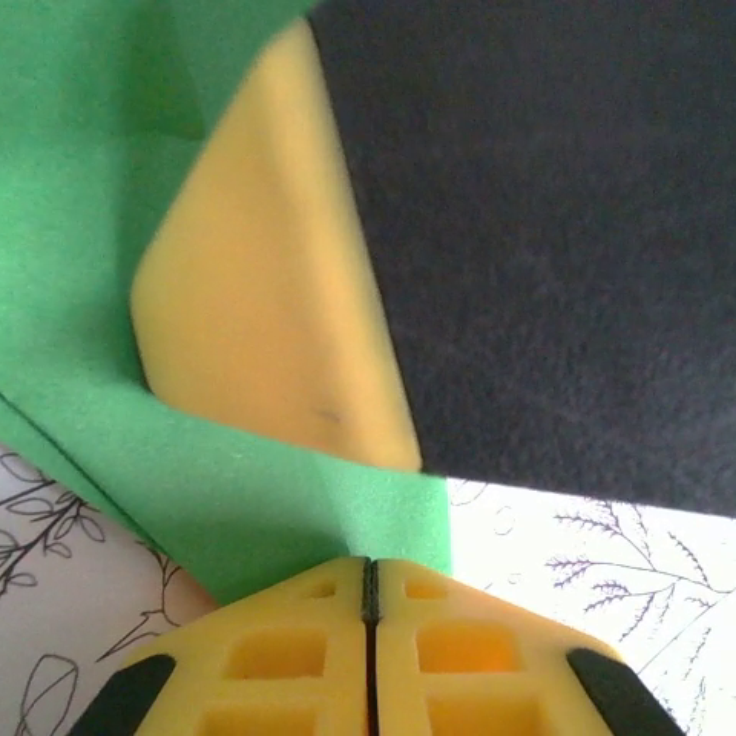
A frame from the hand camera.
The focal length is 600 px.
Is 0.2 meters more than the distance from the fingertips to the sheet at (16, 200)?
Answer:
Yes.
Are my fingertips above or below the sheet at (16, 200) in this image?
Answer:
Below.
